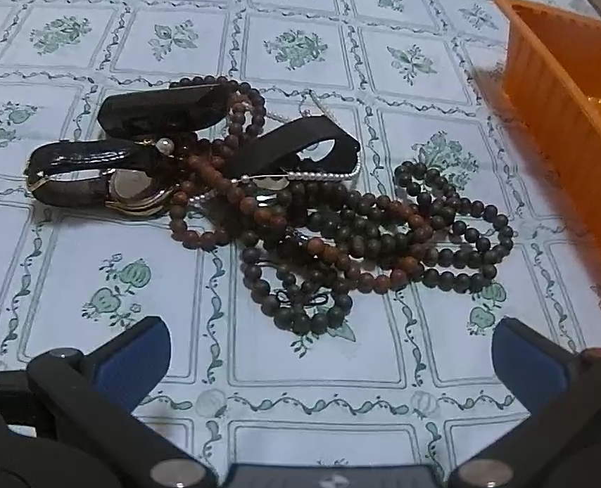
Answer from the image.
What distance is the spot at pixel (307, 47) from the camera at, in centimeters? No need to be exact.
35cm
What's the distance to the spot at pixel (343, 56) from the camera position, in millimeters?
350mm
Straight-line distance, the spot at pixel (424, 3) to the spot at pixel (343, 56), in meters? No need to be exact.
0.14m
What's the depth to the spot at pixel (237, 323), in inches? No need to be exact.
9in
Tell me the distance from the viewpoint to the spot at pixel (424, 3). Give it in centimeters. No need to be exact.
42cm
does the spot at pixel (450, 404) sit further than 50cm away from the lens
no
